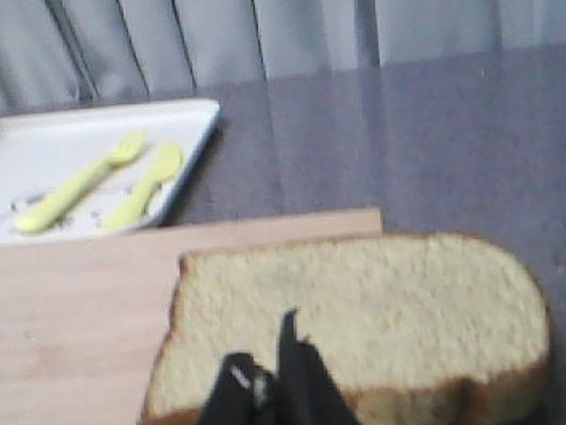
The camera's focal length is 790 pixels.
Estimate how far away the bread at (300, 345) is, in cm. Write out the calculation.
Actual size: about 13.7 cm
Edges: (156, 360), (547, 322)
Apparent size = sqrt((547 - 156)^2 + (360 - 322)^2) = 393 px
Distance from the camera = focal length * actual size / apparent size = 790 * 13.7 / 393 = 27.5 cm
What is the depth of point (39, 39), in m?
0.784
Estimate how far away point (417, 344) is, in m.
0.267
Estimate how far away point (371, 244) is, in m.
0.338
